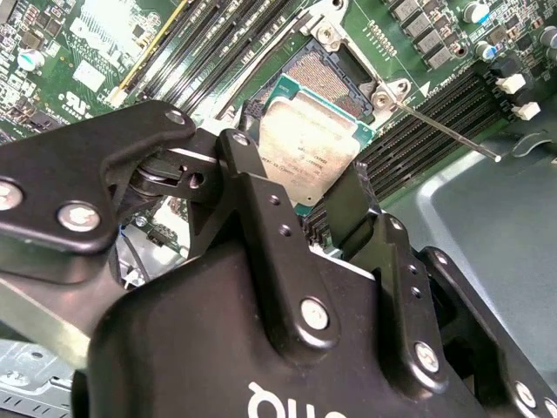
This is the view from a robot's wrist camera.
the thin lever located at (445, 130) distance to camera (inches): 6.1
the spot at (395, 291) range from camera (inches): 3.5
the spot at (498, 225) z distance from camera (inches): 7.0
the spot at (265, 232)-to-spot at (83, 113) depth gap (inches): 4.7
the spot at (83, 113) distance from the spot at (395, 291) (inches): 7.7
the spot at (289, 337) depth (from camera) (inches): 2.4
